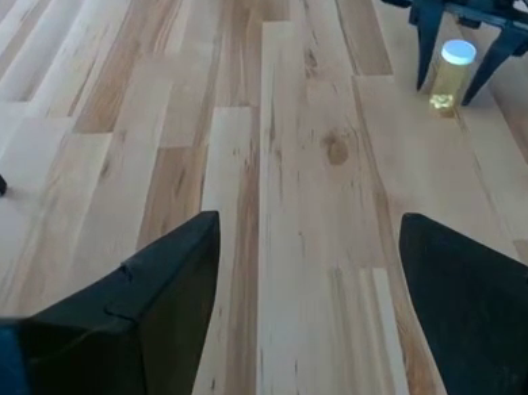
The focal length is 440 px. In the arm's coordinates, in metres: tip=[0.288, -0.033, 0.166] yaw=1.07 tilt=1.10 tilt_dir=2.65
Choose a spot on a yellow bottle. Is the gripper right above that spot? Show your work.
Yellow bottle: at (455, 60)
Where the gripper would land: below the picture
Offset right in the picture: about 0.134 m
Offset up in the picture: about 0.245 m
Picture right, in the arm's axes = (cos(yaw), sin(yaw)) = (cos(1.07), sin(1.07)) = (0.480, 0.877)
Picture up, in the arm's axes = (-sin(yaw), cos(yaw)) = (-0.877, 0.480)
Move = offset right * picture right + offset up * picture up = 0.134 * (0.480, 0.877) + 0.245 * (-0.877, 0.480) = (-0.151, 0.235) m
Target = tip + move = (0.288, -0.033) + (-0.151, 0.235) = (0.137, 0.202) m
Distance to move = sqrt((-0.151)^2 + 0.235^2) = 0.279 m
Lined up (within 0.02 m)? 0.279 >= 0.02, so no
